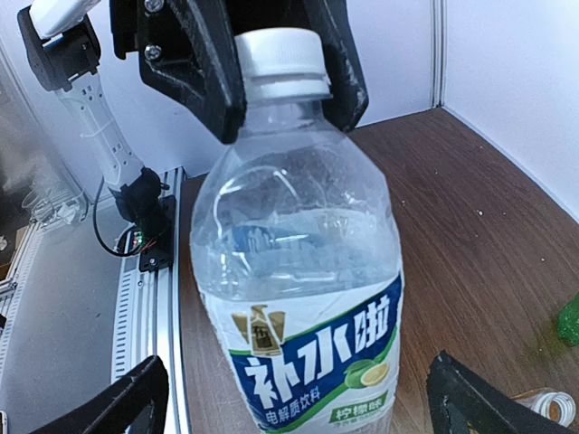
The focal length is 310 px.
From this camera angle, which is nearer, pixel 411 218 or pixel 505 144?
pixel 411 218

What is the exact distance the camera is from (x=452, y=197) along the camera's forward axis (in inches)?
19.75

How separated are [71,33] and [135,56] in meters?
0.259

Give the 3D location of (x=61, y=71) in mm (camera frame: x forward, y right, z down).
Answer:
(292, -306, -189)

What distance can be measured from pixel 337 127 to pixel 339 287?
49mm

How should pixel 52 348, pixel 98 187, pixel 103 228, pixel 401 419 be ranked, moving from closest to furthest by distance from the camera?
1. pixel 401 419
2. pixel 52 348
3. pixel 103 228
4. pixel 98 187

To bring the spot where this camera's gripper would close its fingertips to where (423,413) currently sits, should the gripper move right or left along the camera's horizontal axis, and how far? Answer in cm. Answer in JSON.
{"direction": "right", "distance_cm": 14.8}

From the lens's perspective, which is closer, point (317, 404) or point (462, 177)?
point (317, 404)

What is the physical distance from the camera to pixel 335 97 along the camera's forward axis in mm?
91

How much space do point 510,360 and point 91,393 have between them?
1.961ft

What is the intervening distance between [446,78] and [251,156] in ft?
2.722

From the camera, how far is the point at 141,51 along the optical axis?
0.324 ft

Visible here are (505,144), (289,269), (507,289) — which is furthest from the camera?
(505,144)

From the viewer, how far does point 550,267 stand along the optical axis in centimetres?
36.0

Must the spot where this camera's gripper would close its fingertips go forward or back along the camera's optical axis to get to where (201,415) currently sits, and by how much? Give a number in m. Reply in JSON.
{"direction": "forward", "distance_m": 0.232}

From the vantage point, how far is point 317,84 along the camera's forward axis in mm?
81

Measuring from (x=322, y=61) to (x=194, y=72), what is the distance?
45 millimetres

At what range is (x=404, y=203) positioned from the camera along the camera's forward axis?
513 millimetres

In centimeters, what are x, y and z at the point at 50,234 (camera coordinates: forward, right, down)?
(65.6, -66.6, 5.3)

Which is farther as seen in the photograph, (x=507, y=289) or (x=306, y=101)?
(x=507, y=289)

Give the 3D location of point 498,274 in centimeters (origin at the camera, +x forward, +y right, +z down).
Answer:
(38.0, 30.2, 8.8)

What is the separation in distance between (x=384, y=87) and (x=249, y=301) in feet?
2.542

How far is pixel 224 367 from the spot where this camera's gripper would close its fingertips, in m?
0.328

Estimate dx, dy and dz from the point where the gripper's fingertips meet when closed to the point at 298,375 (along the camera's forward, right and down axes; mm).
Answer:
(-8, 0, -6)

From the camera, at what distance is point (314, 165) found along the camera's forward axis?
0.278ft

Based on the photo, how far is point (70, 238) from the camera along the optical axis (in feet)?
2.052

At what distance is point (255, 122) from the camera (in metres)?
0.084
